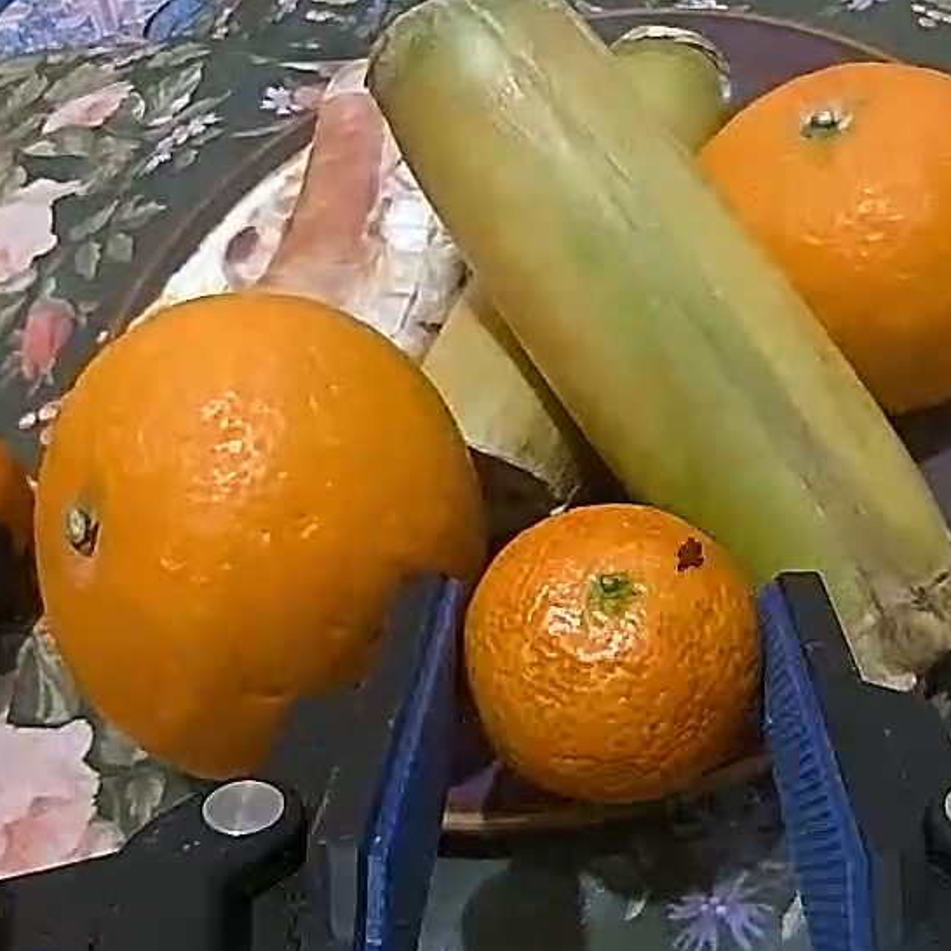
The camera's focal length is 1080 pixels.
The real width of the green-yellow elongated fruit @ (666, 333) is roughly 1.3 in.
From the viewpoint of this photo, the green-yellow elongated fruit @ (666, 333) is 5.2 in away.
